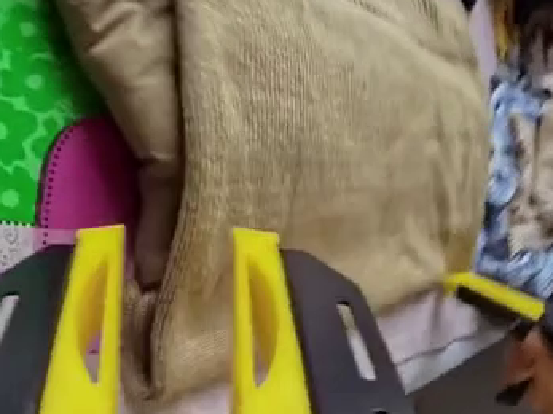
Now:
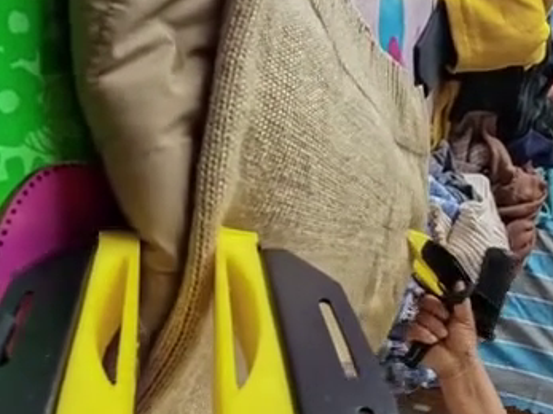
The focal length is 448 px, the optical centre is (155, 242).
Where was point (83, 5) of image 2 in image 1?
[64, 4]
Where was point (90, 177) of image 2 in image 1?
[105, 123]
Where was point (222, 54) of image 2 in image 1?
[178, 7]
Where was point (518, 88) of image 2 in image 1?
out of view
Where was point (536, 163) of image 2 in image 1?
out of view
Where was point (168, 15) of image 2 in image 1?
out of view
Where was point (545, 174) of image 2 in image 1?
out of view
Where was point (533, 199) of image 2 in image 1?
out of view
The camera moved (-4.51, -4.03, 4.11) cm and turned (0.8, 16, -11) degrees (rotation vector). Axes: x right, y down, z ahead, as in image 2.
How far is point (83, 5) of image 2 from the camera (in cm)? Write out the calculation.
Same point in image 1: (64, 4)
Lens distortion: too large to triangulate
Depth by eye ~ 12.3 cm
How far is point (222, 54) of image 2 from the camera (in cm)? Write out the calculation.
Same point in image 1: (178, 7)
Lens distortion: too large to triangulate
Depth by eye ~ 14.1 cm
